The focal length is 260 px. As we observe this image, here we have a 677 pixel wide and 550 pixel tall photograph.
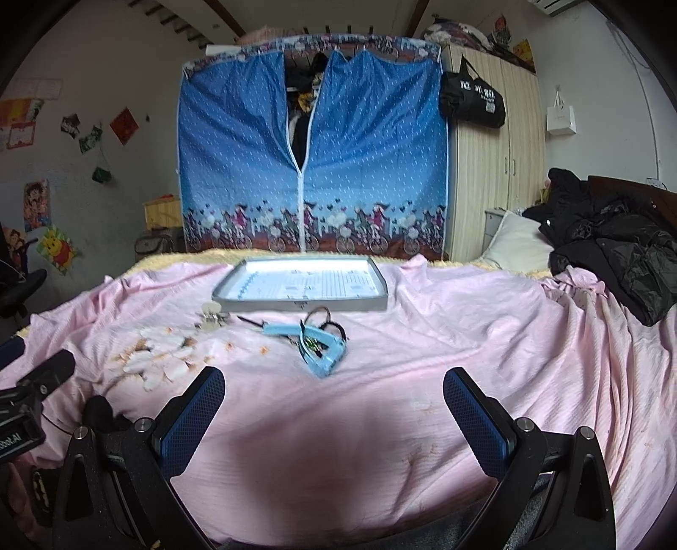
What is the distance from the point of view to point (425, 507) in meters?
0.148

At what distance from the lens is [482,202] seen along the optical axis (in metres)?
1.253

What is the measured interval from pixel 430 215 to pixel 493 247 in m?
0.459

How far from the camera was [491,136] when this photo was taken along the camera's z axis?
3.542 ft

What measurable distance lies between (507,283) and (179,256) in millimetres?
1034

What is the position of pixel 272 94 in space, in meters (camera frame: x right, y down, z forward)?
(-0.330, -1.064, 1.050)

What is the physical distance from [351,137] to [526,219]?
91.9 cm

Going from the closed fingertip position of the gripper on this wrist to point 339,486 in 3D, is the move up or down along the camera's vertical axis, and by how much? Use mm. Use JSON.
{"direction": "down", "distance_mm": 124}

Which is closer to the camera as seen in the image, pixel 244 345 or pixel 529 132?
pixel 244 345

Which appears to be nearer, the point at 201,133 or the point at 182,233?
the point at 201,133

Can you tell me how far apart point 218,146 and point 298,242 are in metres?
0.734

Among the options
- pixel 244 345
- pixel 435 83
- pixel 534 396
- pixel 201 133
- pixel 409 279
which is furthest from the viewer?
pixel 201 133

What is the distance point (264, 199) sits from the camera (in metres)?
1.265

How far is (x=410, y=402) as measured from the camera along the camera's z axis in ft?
0.862

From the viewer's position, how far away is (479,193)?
123.4cm

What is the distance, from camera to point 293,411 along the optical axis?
0.820 feet

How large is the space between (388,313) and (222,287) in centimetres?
35.9

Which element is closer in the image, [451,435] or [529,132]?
[451,435]

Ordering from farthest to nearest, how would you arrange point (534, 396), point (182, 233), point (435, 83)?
point (182, 233) → point (435, 83) → point (534, 396)

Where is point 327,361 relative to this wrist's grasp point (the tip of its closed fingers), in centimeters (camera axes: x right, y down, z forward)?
(-1.0, 4.4, 17.9)

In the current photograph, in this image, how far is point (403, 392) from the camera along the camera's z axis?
27.7 cm

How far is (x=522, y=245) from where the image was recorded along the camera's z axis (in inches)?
31.51

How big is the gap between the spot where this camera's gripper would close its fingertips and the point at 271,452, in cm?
14.5

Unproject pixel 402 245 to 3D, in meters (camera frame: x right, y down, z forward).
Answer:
(0.360, -0.262, 1.331)

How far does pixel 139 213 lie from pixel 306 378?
111.43 inches

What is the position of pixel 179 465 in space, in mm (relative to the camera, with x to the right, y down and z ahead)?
(-49, 54, 58)

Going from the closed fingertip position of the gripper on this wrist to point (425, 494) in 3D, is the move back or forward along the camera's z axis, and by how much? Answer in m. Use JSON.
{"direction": "forward", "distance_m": 0.024}
